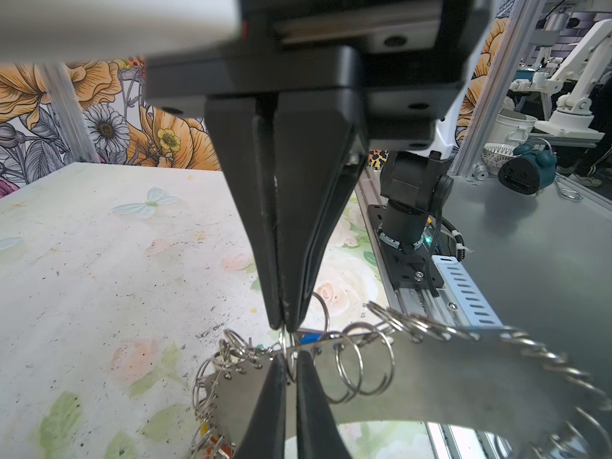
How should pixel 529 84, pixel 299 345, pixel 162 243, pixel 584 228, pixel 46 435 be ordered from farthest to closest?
pixel 529 84
pixel 584 228
pixel 162 243
pixel 46 435
pixel 299 345

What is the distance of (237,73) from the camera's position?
2.72 inches

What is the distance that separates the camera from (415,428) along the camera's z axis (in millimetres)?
234

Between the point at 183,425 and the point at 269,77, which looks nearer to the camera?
the point at 269,77

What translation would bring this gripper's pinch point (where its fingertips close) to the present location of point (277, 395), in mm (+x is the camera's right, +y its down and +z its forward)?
(-2, -4, -22)

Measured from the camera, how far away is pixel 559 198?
0.608 metres

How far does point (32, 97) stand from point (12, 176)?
178mm

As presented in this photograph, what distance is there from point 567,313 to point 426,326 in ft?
1.272

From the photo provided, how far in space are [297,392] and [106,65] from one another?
799mm

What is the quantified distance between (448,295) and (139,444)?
36.5cm

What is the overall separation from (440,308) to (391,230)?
0.395 ft

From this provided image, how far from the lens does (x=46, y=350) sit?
0.256 m

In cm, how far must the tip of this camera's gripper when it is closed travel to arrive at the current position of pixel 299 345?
0.9

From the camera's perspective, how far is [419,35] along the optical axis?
65 mm

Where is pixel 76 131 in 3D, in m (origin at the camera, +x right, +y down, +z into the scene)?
(-0.605, -0.241, 0.639)

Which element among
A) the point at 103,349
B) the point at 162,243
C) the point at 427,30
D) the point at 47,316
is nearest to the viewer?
the point at 427,30

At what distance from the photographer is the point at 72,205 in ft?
1.539

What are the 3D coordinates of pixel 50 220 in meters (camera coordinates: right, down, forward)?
(-0.450, -0.015, 0.428)

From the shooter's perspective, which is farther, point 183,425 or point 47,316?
point 47,316

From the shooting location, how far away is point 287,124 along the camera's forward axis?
0.068 meters

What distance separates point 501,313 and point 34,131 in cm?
95.5

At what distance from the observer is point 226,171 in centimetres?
8.2

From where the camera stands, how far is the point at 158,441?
0.208m

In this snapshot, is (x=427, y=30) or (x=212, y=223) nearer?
(x=427, y=30)

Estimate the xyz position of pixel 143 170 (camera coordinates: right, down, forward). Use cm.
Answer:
(-39.9, -13.7, 60.7)

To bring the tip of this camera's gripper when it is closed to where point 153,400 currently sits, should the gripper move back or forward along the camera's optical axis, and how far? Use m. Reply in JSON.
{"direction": "forward", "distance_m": 0.135}

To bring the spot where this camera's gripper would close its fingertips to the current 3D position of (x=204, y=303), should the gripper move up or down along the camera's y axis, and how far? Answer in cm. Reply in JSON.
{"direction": "down", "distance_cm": 3.8}
